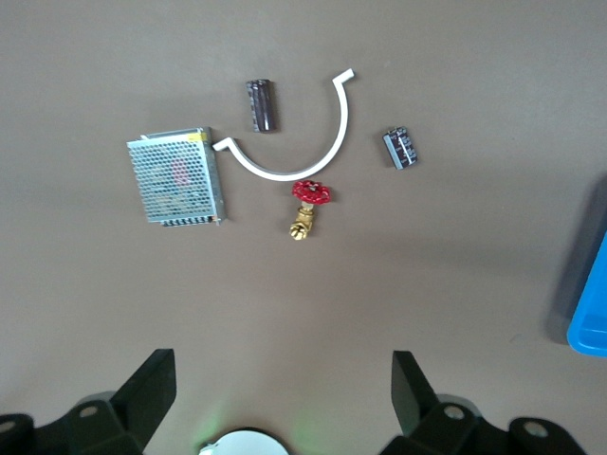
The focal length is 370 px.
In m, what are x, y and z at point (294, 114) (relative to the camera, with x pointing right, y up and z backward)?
(-0.016, 0.152, -0.477)

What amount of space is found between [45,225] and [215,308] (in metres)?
0.289

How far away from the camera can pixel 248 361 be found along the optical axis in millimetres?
608

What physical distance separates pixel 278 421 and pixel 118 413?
0.600 meters

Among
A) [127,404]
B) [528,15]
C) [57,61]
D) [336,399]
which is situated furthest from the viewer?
[336,399]

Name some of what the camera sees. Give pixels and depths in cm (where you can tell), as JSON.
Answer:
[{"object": "small dark component", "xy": [400, 148], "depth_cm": 45.5}, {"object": "white curved strip", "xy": [330, 154], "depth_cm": 46.9}, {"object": "dark cylindrical electrolytic capacitor", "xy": [263, 105], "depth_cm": 45.5}, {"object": "red-handled brass valve", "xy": [308, 203], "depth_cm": 48.4}, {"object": "mesh power supply", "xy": [175, 176]}]

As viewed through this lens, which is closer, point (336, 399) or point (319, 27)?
point (319, 27)

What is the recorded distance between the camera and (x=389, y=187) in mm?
496

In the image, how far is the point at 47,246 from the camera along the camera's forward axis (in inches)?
22.50

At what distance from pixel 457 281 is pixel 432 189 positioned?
5.64 inches

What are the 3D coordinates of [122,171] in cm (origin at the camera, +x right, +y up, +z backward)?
(-26.2, 8.6, -52.1)

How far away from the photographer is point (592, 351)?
51.4 centimetres

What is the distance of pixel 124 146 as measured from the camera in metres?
0.510

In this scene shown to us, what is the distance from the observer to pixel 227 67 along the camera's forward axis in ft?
1.527

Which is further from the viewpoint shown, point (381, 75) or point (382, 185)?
point (382, 185)

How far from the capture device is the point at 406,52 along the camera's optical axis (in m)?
0.442

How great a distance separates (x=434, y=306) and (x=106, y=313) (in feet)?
1.719

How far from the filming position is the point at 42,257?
578 mm
